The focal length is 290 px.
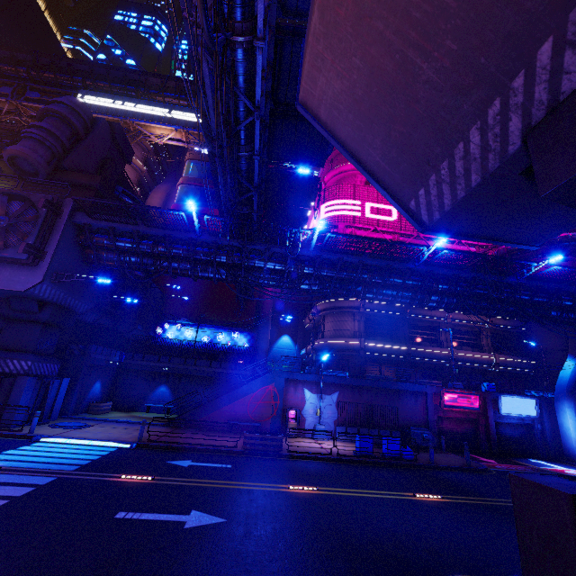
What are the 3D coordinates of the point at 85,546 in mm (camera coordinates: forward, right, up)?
(6227, -4388, -5594)

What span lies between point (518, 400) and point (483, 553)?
22.5 m

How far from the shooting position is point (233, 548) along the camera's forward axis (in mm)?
6688

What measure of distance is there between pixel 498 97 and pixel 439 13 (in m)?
1.56

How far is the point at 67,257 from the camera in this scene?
1822 centimetres

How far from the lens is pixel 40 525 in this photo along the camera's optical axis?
6898 millimetres

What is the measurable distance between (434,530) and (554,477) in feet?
23.9

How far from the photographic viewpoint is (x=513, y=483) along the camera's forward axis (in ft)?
11.1

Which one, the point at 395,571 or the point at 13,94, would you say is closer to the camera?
the point at 395,571

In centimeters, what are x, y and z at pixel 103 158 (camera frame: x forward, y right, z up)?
(2814, -1798, 1262)

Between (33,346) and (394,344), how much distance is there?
98.4ft

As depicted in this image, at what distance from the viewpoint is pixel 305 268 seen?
2020 centimetres

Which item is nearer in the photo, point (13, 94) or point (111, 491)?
point (111, 491)

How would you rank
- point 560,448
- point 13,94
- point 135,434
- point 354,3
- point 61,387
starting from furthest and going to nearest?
1. point 13,94
2. point 560,448
3. point 61,387
4. point 135,434
5. point 354,3

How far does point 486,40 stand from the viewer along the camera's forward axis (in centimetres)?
418

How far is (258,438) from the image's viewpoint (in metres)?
16.0

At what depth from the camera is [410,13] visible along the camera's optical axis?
4.70 metres

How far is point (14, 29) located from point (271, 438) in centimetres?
10055

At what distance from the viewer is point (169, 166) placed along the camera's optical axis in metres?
56.8

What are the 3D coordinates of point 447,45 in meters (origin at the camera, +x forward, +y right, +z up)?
(4.56, 2.53, 3.84)

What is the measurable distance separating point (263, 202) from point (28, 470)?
21.7 m

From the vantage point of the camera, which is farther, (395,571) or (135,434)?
(135,434)

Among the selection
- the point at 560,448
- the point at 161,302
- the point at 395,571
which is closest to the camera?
the point at 395,571
